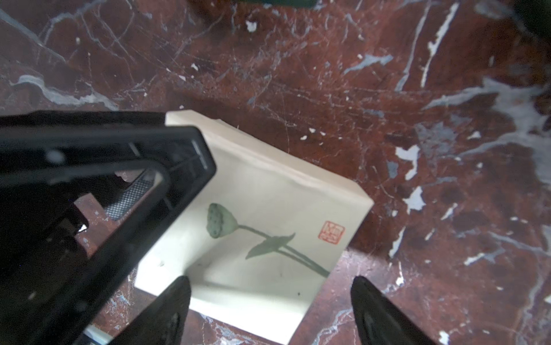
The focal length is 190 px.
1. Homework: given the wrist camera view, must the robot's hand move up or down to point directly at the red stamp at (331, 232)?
Up, toward the red stamp at (331, 232).
